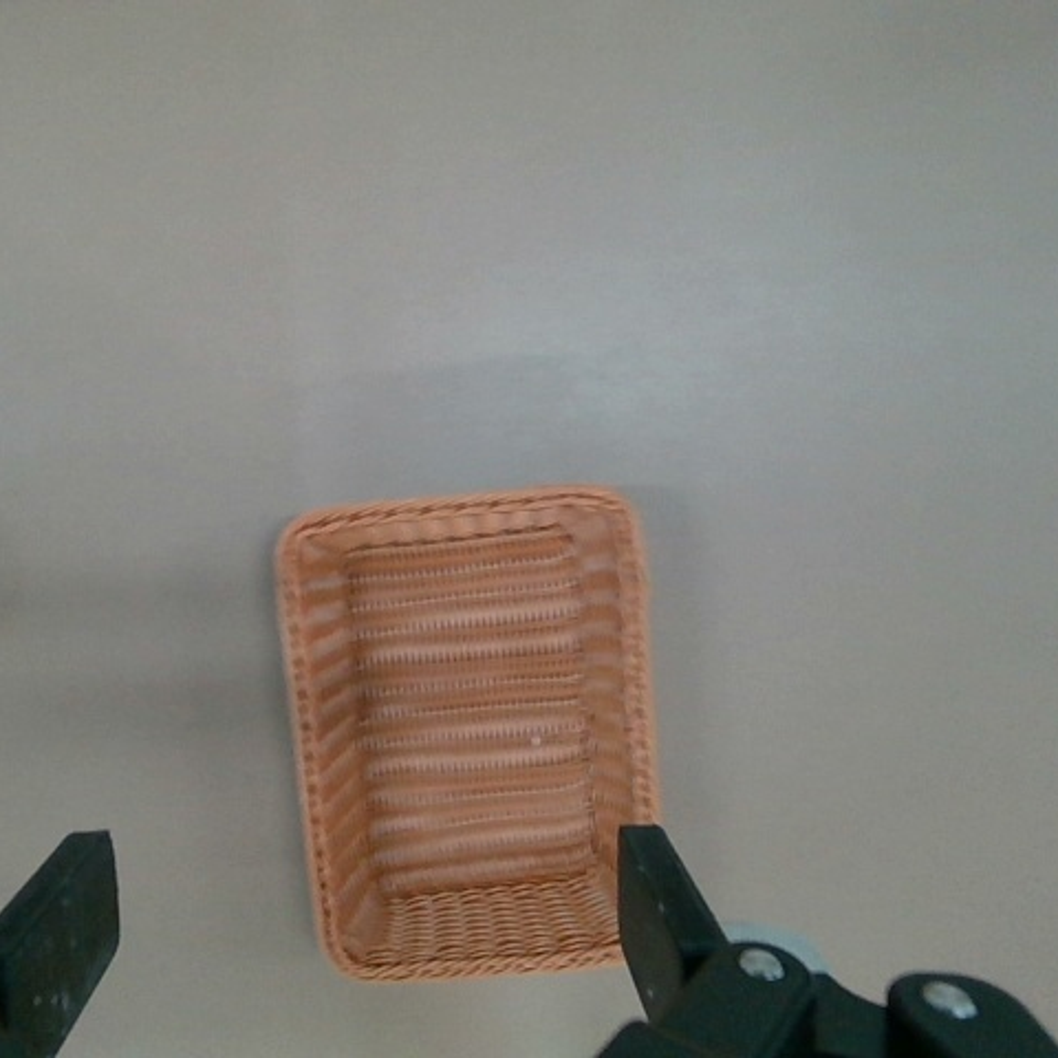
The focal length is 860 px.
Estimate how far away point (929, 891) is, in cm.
63.7
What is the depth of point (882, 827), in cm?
63.5
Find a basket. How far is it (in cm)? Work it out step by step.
Location: (466, 633)
Opposite edges: (454, 498), (496, 973)
Size in the image = √((496 - 454)² + (973 - 498)²) = 477 px
Real size ≈ 33.6 cm
Distance = focal length × real size / size in the image = 860 × 33.6 / 477 = 60.6 cm
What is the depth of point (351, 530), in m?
0.61
